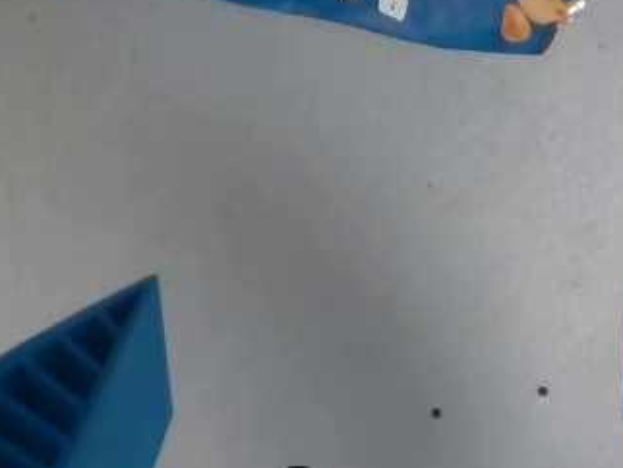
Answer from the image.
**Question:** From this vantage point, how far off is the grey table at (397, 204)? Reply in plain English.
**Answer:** The grey table at (397, 204) lies at roughly 35.6 cm from the camera.

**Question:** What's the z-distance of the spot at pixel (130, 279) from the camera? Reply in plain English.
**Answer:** Along the camera's viewing axis, the spot at pixel (130, 279) is 37.0 cm out.

